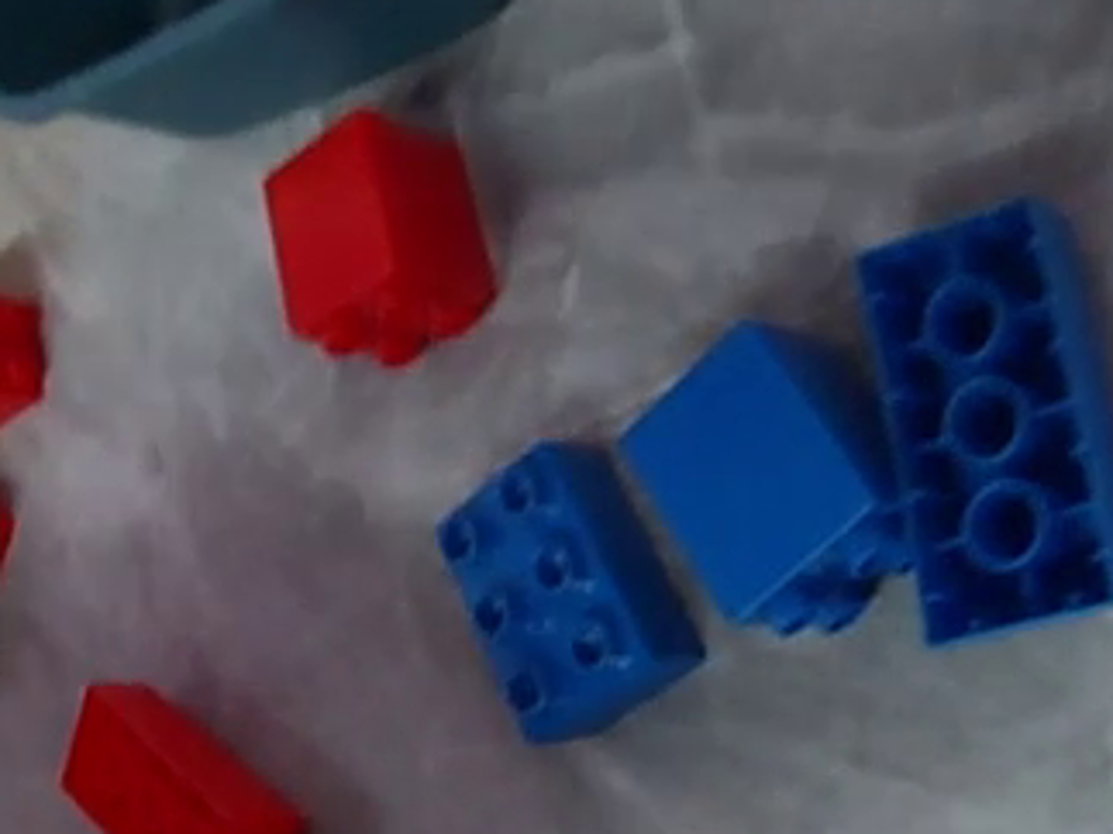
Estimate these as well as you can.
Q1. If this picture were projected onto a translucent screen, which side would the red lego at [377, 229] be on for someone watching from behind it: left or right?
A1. right

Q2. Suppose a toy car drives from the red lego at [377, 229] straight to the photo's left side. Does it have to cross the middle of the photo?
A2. no

